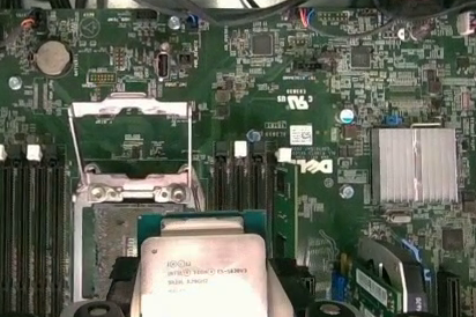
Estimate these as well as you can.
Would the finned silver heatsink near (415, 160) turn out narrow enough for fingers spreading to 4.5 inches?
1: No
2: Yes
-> 2
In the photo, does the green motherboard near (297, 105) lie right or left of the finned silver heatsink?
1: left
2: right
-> 1
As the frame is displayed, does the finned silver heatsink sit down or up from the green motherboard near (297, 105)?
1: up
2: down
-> 2
